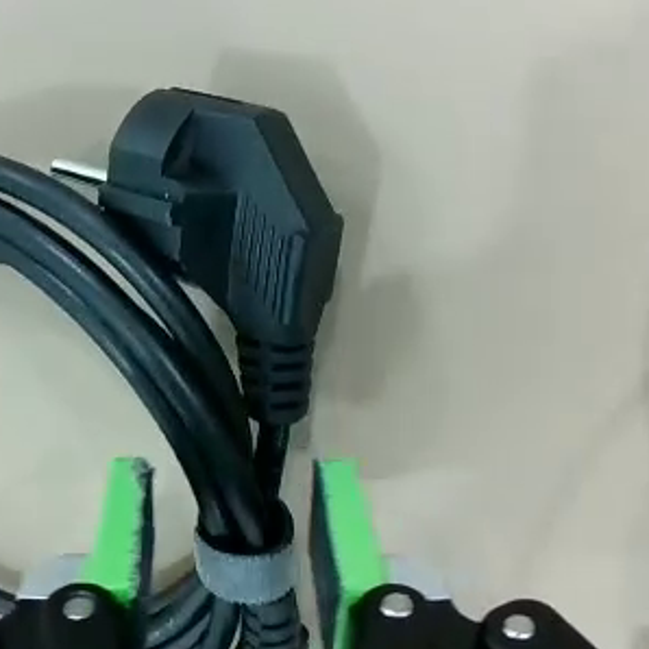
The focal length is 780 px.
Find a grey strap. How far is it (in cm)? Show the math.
Position in the image: (238, 571)
Opposite edges: (196, 569), (294, 578)
Span in pixels = √((294 - 196)² + (578 - 569)²) = 98 px
Actual span ≈ 2.0 cm
Depth = focal length · actual span / span in pixels = 780 · 2.0 / 98 = 15.9 cm
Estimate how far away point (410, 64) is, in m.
0.144
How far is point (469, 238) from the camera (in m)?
0.150
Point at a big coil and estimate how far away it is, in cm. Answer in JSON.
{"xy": [133, 321], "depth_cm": 13.9}
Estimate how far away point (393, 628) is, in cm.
9.8
